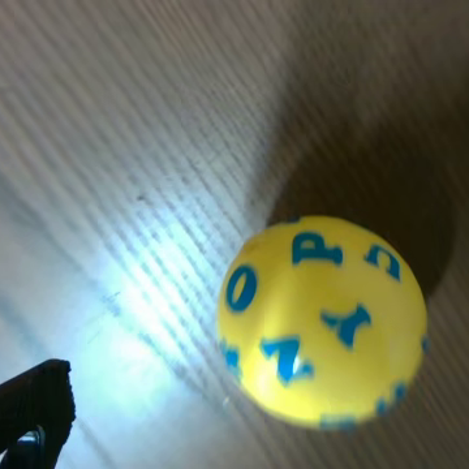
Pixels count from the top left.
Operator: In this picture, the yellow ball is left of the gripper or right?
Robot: Right
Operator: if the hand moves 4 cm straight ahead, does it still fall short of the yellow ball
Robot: No
